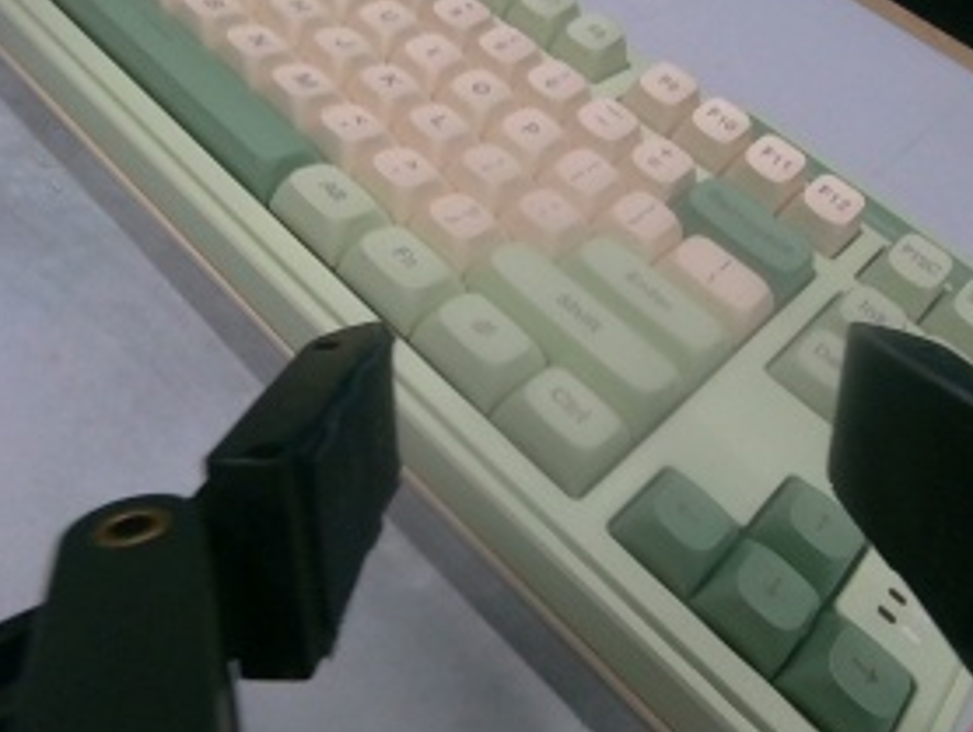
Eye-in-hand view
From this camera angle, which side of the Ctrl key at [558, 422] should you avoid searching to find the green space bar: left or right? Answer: Right.
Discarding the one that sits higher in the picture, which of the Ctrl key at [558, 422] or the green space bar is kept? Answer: The Ctrl key.
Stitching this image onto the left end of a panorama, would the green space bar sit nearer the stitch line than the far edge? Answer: No.
